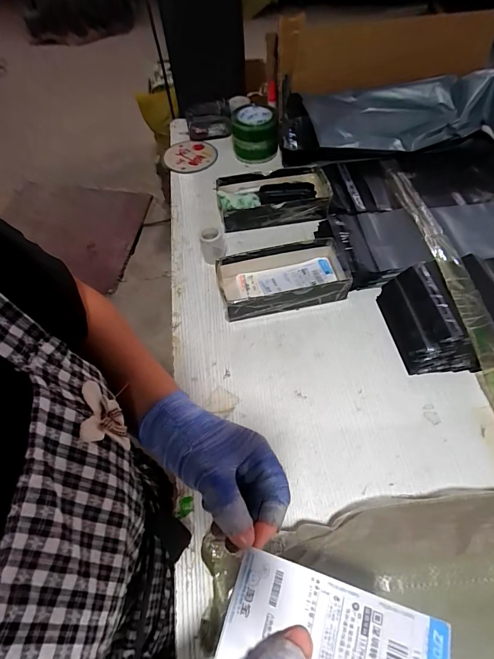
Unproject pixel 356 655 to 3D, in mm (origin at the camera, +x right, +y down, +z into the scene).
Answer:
(65, 193, 214)

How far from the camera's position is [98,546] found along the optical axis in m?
0.23

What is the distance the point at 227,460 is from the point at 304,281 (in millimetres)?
430

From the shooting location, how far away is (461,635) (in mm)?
322

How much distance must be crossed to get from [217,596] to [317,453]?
208 mm

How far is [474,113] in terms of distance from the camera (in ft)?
2.60

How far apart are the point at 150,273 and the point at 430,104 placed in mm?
1342

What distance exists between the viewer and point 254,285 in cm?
64.7

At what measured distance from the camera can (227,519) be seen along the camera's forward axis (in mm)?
255

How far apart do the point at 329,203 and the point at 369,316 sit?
0.25 meters

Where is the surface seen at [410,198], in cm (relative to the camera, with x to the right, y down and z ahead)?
(33.8, -27.2, 72.9)

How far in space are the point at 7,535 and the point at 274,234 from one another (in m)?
0.66

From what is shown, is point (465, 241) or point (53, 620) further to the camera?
point (465, 241)

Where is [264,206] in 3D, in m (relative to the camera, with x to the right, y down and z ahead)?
(0.034, -0.239, 0.688)

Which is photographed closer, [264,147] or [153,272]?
[264,147]

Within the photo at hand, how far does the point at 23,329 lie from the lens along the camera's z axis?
22.4cm

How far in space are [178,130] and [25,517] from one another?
0.98m

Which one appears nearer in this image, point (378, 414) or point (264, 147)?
point (378, 414)

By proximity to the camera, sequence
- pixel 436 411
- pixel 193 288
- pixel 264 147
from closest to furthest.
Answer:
pixel 436 411, pixel 193 288, pixel 264 147

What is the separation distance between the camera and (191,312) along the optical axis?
628mm

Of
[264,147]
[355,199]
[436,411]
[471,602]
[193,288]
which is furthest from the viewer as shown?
[264,147]

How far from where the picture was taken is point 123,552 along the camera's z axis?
0.793ft

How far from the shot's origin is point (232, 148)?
0.87 metres
